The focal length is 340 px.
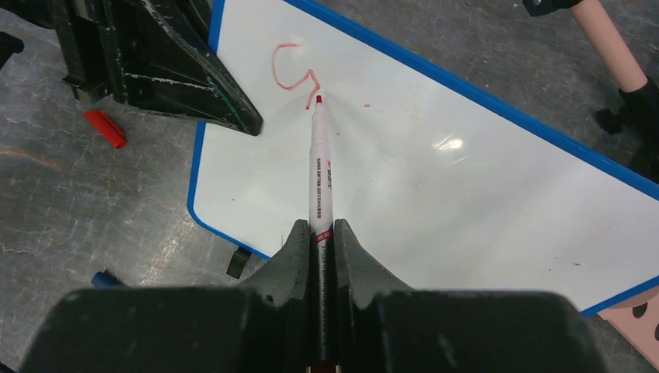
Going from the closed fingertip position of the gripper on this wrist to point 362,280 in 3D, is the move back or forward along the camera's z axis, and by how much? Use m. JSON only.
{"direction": "back", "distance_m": 0.068}

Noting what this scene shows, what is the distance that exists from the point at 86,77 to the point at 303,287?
0.603 ft

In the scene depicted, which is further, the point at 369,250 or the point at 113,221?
the point at 113,221

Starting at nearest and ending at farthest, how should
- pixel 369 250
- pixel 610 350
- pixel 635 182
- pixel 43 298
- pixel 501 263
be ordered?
pixel 635 182, pixel 501 263, pixel 369 250, pixel 43 298, pixel 610 350

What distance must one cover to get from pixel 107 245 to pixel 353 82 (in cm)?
27.5

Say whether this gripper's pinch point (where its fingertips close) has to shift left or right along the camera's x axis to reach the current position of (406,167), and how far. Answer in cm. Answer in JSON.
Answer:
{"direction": "right", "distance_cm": 4.9}

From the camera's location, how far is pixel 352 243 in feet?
0.368

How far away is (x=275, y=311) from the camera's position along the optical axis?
0.041 m

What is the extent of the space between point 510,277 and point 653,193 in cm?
9.5

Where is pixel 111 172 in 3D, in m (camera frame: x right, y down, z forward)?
(-0.204, -0.015, 0.313)

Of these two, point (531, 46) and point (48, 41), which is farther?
point (531, 46)

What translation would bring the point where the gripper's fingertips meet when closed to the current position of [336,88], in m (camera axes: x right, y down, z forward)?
(0.006, -0.073, 0.039)

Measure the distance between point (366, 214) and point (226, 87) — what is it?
4.90 inches

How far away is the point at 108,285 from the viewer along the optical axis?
0.300m

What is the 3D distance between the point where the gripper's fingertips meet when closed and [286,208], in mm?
116

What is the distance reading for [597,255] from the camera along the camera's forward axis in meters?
0.206

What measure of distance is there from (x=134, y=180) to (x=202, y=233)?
0.267 feet

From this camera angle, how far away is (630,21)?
369 millimetres

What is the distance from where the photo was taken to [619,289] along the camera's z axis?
21.5 cm

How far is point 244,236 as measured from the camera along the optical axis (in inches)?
11.56

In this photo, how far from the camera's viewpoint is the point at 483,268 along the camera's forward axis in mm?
238

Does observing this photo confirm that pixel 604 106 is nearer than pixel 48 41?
No

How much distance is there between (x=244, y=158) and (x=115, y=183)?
159 millimetres

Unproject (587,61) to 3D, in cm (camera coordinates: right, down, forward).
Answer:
(28.2, -13.7, 36.2)

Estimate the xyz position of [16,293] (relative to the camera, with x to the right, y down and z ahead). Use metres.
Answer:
(-0.281, 0.095, 0.300)

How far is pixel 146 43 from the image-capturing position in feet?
0.608

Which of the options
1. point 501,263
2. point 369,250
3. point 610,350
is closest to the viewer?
point 501,263
